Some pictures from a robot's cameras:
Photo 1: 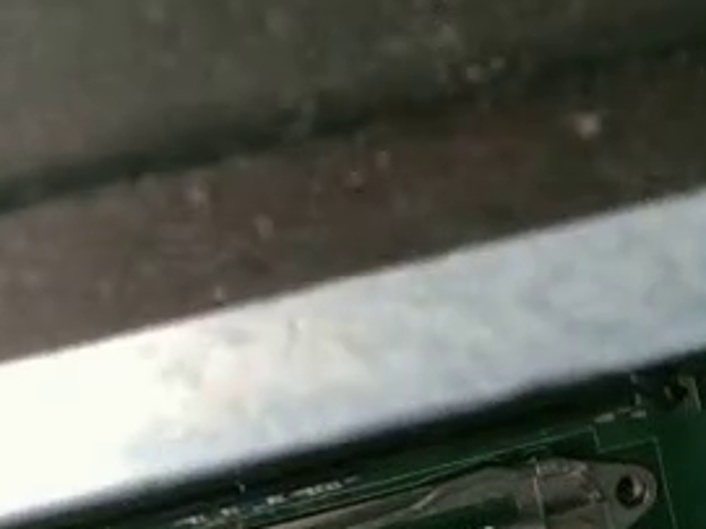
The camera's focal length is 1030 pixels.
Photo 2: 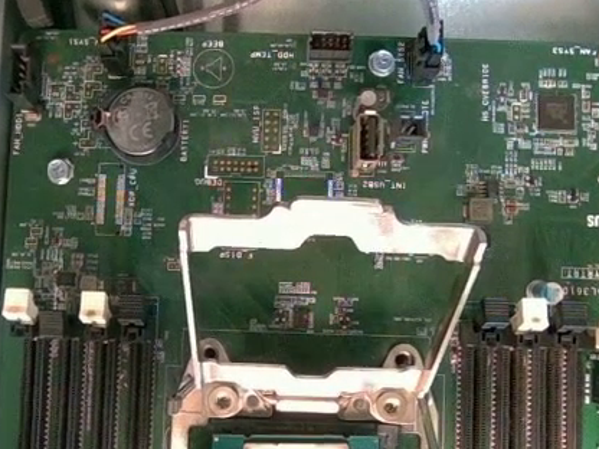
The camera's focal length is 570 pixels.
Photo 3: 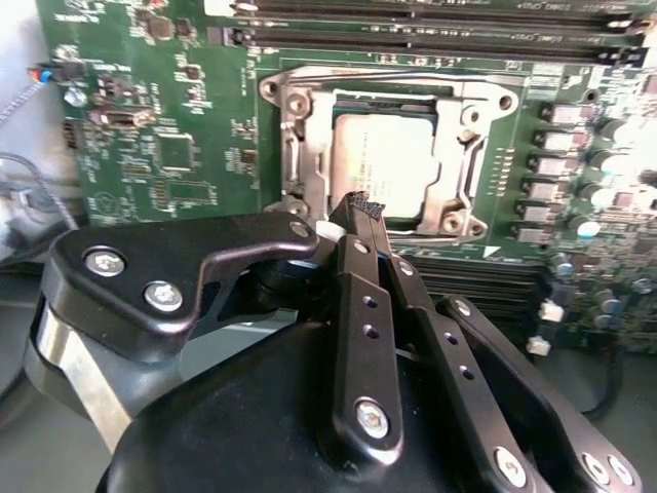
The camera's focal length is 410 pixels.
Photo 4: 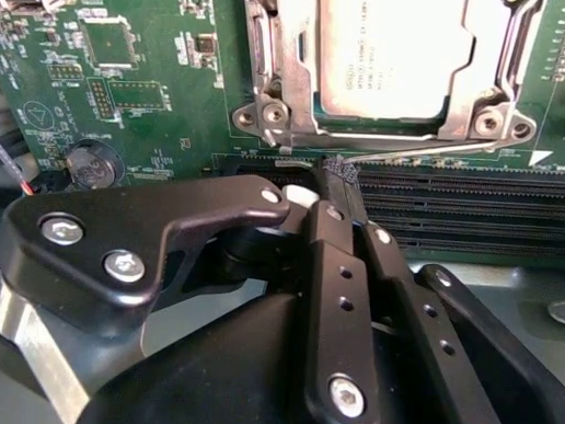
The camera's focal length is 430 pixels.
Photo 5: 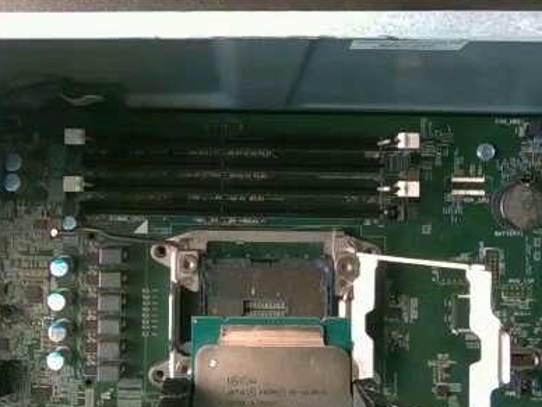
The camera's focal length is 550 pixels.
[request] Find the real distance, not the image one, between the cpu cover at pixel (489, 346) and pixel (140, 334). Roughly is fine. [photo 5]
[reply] 14 centimetres
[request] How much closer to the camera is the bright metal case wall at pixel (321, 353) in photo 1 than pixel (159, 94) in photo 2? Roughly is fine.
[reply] 13 centimetres
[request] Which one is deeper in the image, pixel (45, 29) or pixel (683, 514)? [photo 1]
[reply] pixel (683, 514)
